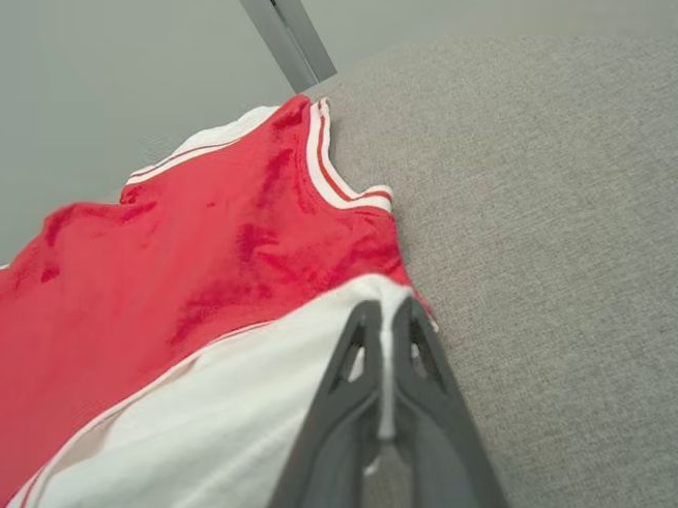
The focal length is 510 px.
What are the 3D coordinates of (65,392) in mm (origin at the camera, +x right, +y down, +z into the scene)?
(-136, 69, 256)

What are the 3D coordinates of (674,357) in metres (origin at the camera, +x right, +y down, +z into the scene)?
(0.107, 0.033, 0.154)

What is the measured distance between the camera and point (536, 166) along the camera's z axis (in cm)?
23.4

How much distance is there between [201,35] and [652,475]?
74.4 cm

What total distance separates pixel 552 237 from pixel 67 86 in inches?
29.73

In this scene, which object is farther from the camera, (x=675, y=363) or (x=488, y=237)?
(x=488, y=237)

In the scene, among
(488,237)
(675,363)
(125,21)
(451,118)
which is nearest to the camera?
(675,363)

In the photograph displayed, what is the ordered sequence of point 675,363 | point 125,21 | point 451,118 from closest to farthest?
point 675,363, point 451,118, point 125,21

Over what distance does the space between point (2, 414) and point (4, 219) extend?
2.322ft

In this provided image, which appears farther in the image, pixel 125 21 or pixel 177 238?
pixel 125 21

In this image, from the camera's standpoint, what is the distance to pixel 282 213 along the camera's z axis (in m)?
0.28

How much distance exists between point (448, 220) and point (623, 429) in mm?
116

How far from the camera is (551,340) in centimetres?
17.5

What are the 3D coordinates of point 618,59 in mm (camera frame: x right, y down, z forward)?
(148, -103, 263)

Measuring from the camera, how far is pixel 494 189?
235mm

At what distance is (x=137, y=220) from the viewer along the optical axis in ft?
1.23

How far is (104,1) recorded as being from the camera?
2.247 ft

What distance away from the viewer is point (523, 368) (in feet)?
0.57

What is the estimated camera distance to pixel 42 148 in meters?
0.80

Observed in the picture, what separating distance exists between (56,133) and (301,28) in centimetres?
39.9

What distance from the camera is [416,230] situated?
24.0 centimetres

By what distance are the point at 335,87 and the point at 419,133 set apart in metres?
0.15

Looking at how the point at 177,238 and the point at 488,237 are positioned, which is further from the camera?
the point at 177,238
